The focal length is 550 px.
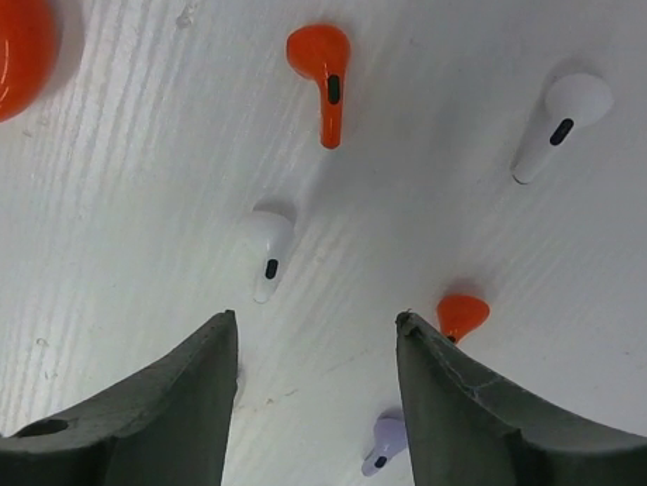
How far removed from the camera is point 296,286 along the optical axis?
0.591ft

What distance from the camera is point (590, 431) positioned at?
2.79 inches

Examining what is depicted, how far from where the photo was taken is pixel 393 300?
0.182m

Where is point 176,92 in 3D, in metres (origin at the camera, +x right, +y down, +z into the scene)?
(-0.041, -0.041, 0.152)

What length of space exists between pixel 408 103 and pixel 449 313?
6.8 cm

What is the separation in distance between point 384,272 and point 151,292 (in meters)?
0.078

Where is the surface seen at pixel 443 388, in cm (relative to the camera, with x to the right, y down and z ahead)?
(2.1, 2.5, 9.3)

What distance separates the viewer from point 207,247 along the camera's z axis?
17.4 centimetres

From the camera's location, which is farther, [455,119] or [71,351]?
[71,351]

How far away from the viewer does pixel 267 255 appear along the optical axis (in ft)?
0.531

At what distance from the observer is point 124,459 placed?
6.3 centimetres

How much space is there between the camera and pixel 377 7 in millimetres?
142

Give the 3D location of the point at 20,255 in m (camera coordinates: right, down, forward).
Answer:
(-0.098, 0.004, 0.177)

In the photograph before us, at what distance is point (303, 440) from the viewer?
0.212 meters

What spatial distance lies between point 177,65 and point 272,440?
14.1cm

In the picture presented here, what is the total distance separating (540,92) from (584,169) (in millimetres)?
28

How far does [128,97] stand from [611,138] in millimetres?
137

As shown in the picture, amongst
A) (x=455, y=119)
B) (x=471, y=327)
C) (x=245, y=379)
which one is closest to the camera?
(x=455, y=119)

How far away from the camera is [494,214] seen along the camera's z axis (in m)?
0.168

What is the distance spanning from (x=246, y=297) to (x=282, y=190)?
0.132ft

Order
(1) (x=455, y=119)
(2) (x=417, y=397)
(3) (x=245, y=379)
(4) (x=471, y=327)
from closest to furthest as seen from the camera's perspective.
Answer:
(2) (x=417, y=397)
(1) (x=455, y=119)
(4) (x=471, y=327)
(3) (x=245, y=379)

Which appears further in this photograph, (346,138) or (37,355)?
(37,355)

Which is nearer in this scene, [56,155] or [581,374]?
[56,155]
